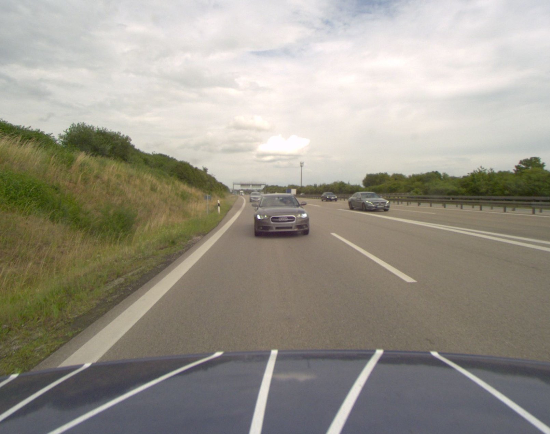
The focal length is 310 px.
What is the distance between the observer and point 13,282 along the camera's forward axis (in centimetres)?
688

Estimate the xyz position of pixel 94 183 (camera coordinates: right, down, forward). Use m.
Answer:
(-10.15, -1.90, 17.38)

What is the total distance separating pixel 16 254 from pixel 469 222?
17.0 meters

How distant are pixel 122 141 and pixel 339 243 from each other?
143 ft

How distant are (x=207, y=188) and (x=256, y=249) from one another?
59323mm

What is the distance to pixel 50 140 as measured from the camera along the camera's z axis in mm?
25172

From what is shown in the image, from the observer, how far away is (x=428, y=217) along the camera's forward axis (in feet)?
57.2

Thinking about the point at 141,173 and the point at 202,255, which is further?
the point at 141,173

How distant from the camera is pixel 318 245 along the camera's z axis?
9.50 metres

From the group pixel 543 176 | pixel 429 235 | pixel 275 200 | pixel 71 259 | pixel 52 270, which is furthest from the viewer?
pixel 543 176

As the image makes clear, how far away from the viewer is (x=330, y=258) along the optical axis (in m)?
7.61

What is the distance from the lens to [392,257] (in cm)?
759

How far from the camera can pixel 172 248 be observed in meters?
9.67

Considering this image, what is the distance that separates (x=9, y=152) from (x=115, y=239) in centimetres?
783

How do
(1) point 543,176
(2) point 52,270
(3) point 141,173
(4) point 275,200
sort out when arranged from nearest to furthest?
(2) point 52,270, (4) point 275,200, (3) point 141,173, (1) point 543,176

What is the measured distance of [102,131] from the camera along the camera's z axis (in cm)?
4177

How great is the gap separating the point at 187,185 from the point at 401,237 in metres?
40.6

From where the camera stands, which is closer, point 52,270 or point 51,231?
point 52,270

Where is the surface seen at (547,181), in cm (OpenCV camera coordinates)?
(3347, -446, 3808)

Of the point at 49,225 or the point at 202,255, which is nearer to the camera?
the point at 202,255

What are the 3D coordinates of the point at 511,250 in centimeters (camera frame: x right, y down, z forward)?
(597, 82, 793)

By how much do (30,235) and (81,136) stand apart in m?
36.7

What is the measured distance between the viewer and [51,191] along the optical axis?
42.9ft
